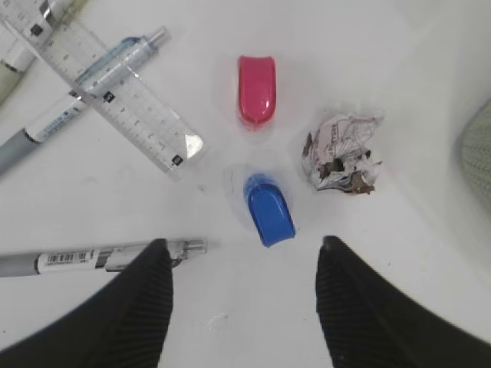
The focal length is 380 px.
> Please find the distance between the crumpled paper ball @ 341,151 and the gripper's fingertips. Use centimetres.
9.4
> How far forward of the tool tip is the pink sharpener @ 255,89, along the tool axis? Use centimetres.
8.5
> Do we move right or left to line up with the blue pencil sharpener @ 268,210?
right
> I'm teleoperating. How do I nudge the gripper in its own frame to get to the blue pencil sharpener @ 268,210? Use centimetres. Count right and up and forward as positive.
1.4, -2.4, 6.5
